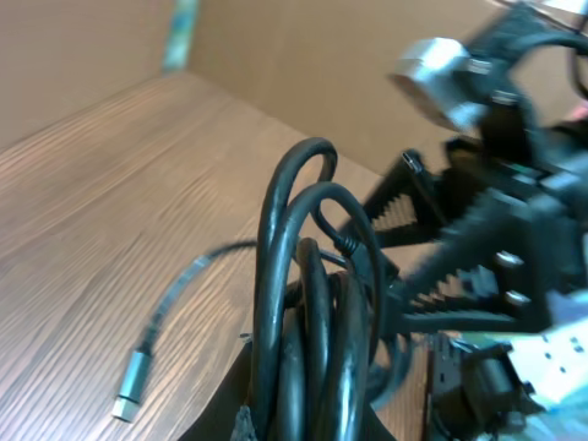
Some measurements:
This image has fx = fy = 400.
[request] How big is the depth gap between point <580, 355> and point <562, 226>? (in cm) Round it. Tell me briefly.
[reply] Looks like 24 cm.
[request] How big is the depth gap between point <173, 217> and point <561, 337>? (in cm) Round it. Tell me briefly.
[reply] Looks like 23 cm.
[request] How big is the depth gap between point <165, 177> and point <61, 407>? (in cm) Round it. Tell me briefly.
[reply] Looks like 29 cm.
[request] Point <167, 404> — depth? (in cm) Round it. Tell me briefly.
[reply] Looks like 45 cm.
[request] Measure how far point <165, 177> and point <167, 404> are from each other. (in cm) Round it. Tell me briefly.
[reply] It's about 39 cm.
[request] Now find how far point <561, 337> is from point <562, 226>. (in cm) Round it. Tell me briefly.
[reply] About 33 cm.
